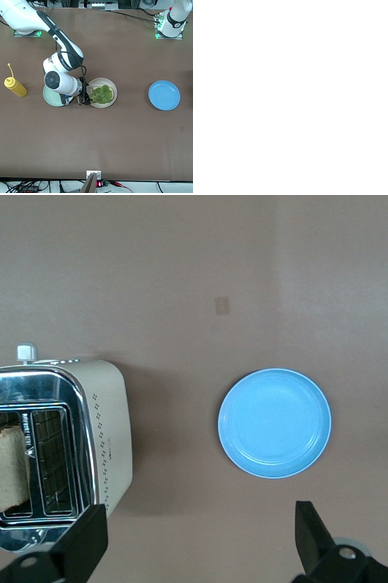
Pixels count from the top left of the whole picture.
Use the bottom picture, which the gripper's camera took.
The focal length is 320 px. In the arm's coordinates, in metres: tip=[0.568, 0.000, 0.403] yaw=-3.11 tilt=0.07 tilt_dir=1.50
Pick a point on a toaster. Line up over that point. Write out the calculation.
Toaster: at (49, 452)
Where the gripper would land: (219, 388)
Offset right in the image ≈ -0.224 m
Offset up in the image ≈ -0.054 m
Image right, in the arm's axes = (cos(yaw), sin(yaw)) = (cos(-3.11), sin(-3.11)) = (-1.000, -0.032)
Image up, in the arm's axes = (-sin(yaw), cos(yaw)) = (0.032, -1.000)
Move = offset right × image right + offset up × image up = -0.224 × (-1.000, -0.032) + (-0.054) × (0.032, -1.000) = (0.222, 0.061) m
Target = tip + move = (0.568, 0.000) + (0.222, 0.061) = (0.790, 0.061) m
Distance to move = √(0.222² + 0.061²) = 0.230 m
Already lined up (within 0.02 m)? 0.230 ≥ 0.02, so no
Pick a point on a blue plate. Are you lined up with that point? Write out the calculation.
Blue plate: at (275, 422)
Where the gripper would land: (219, 388)
Offset right in the image ≈ 0.098 m
Offset up in the image ≈ -0.064 m
Image right, in the arm's axes = (cos(yaw), sin(yaw)) = (cos(-3.11), sin(-3.11)) = (-1.000, -0.032)
Image up, in the arm's axes = (-sin(yaw), cos(yaw)) = (0.032, -1.000)
Move = offset right × image right + offset up × image up = 0.098 × (-1.000, -0.032) + (-0.064) × (0.032, -1.000) = (-0.100, 0.061) m
Target = tip + move = (0.568, 0.000) + (-0.100, 0.061) = (0.468, 0.061) m
Distance to move = √((-0.100)² + 0.061²) = 0.117 m
Lined up (within 0.02 m)? 0.117 ≥ 0.02, so no
